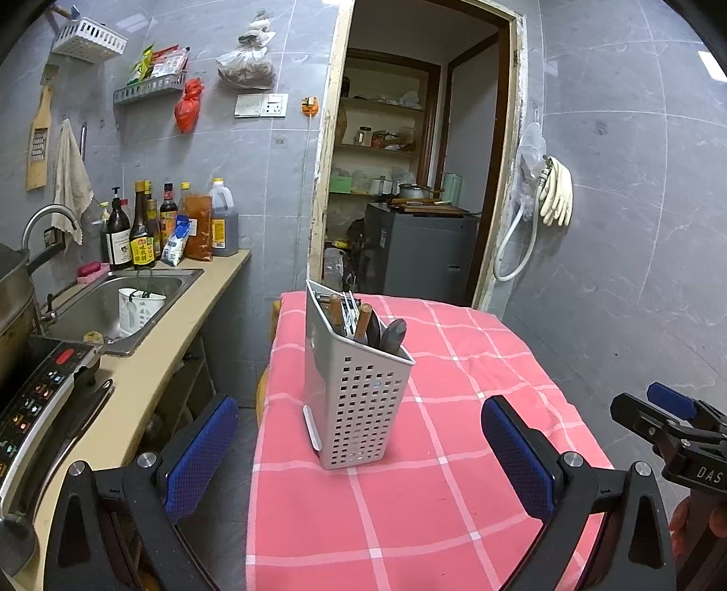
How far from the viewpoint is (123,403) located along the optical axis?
0.880ft

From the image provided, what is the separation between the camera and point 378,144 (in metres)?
2.069

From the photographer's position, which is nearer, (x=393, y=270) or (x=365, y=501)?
(x=365, y=501)

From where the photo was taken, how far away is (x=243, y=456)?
975 mm

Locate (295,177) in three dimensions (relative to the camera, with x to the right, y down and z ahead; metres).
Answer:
(-0.224, -0.392, 0.894)

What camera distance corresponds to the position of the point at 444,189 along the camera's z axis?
170.1 centimetres

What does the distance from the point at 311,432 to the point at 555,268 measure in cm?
100.8

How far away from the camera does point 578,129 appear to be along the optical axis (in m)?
0.705

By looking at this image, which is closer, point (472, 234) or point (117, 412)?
point (117, 412)

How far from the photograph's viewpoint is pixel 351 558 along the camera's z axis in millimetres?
170

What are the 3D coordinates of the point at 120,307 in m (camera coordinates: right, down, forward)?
(-0.675, 0.021, 0.602)

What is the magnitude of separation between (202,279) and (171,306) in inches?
6.56

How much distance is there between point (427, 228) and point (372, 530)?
1.369 meters

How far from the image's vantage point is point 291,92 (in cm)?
76.7

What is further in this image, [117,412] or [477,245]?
[477,245]

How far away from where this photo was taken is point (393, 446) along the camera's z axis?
30.5 centimetres

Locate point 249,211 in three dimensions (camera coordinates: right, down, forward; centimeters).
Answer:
(-38.1, -28.7, 90.7)

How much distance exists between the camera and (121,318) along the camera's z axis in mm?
605

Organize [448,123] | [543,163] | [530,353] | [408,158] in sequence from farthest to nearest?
[408,158] → [448,123] → [543,163] → [530,353]

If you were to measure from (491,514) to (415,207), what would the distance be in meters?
1.428

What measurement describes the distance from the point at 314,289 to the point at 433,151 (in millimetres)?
2127

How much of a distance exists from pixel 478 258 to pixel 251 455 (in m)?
1.267

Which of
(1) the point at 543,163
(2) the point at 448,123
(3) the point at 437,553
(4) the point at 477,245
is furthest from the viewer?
(2) the point at 448,123
